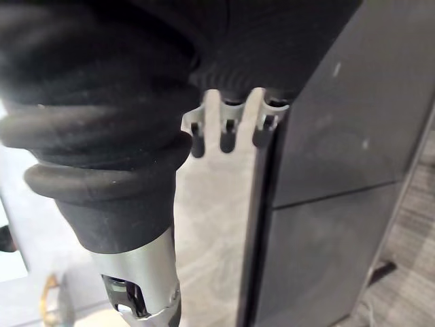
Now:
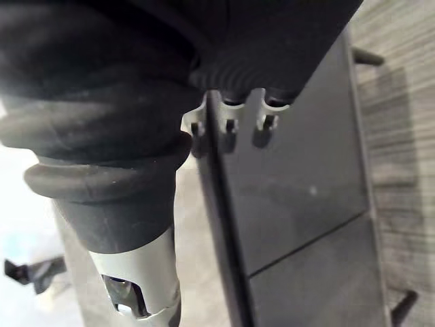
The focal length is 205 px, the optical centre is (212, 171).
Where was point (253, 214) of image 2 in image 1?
[300, 150]
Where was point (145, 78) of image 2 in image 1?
on the gripper
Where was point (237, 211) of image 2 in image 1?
[287, 142]
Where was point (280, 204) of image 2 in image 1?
[329, 148]
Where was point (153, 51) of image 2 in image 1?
on the gripper
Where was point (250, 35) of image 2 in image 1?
on the gripper
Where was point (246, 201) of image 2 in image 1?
[299, 133]
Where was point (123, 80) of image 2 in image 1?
on the gripper
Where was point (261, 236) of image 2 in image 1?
[298, 175]
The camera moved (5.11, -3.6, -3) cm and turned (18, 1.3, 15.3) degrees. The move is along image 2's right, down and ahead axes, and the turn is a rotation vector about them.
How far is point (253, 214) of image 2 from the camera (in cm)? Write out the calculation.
Same point in image 1: (300, 150)
Lens distortion: small
Corrected for the turn = (300, 150) rotated by (-18, -1.3, -15.3) degrees = (295, 192)
Shift in x = 295 - 253 = 42 px
Pixels from centre = 295 - 212 = 83 px
Depth = (focal length · move right - pixels from centre · move ahead) / shift = (205 · 5.11 - 83 · (-3)) / 42 = (1047.55 - (-249)) / 42 = 1296.55 / 42 = 30.9 cm
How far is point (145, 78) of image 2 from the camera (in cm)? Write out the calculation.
Same point in image 1: it moves with the camera, so can't triangulate
Depth ≈ 4.6 cm
